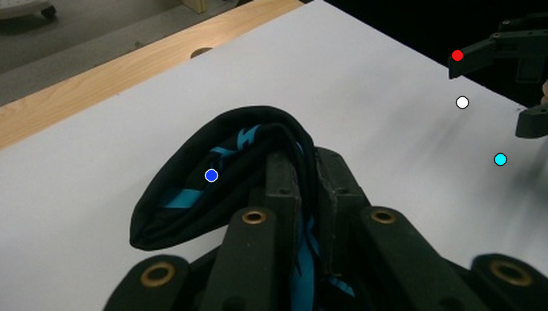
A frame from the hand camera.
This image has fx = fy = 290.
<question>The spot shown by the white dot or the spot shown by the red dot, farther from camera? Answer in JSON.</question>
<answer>{"value": "spot shown by the white dot"}</answer>
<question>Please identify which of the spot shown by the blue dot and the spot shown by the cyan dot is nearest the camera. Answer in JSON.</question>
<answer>{"value": "spot shown by the blue dot"}</answer>
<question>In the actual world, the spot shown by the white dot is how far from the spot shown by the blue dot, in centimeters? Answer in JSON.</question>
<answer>{"value_cm": 40.1}</answer>
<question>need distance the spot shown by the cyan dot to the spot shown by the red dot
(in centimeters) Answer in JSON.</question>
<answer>{"value_cm": 16.3}</answer>
